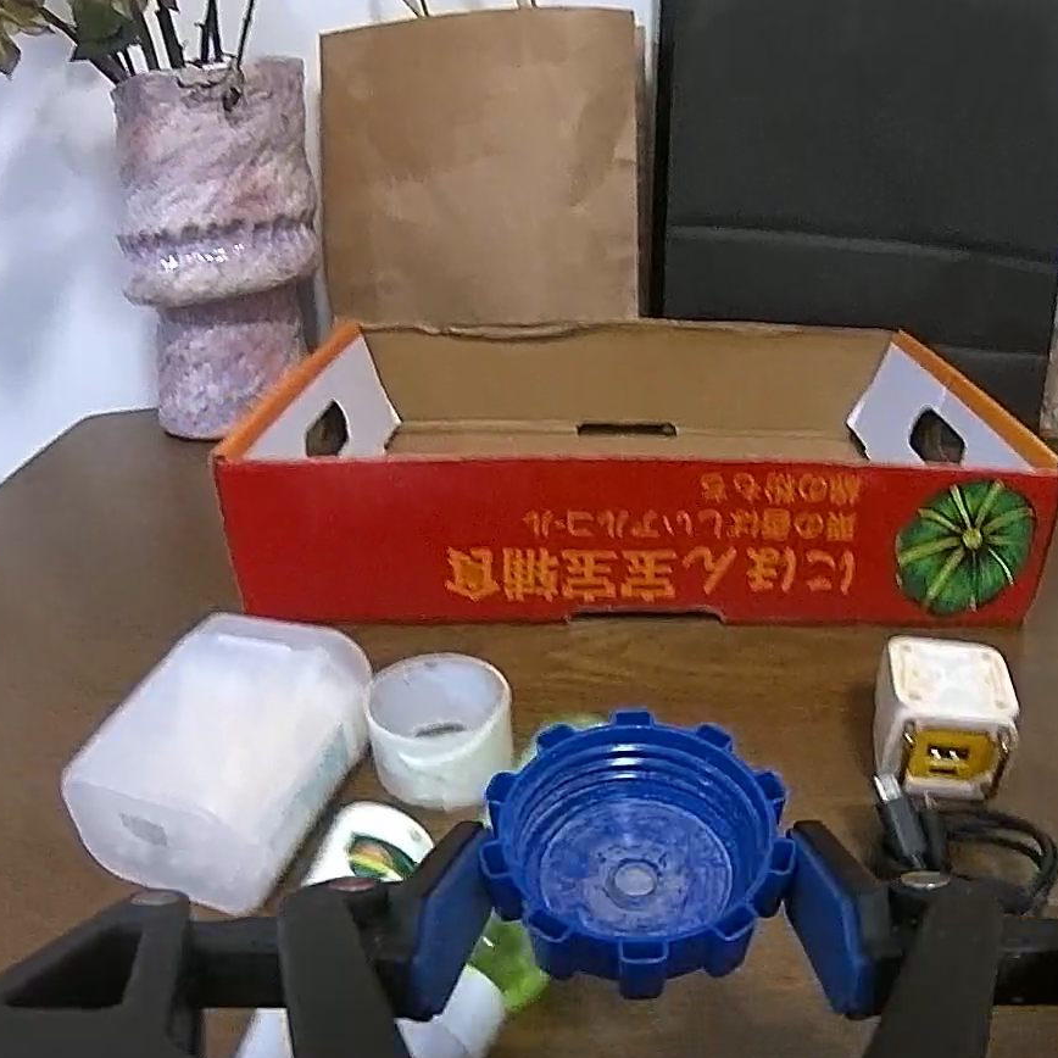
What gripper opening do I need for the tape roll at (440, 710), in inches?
1.6
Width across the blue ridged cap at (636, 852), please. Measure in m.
0.049
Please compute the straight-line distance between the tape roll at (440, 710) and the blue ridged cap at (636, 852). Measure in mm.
143
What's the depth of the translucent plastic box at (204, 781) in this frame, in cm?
21.5
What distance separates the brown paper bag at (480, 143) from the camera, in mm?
499
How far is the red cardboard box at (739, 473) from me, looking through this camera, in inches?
12.5
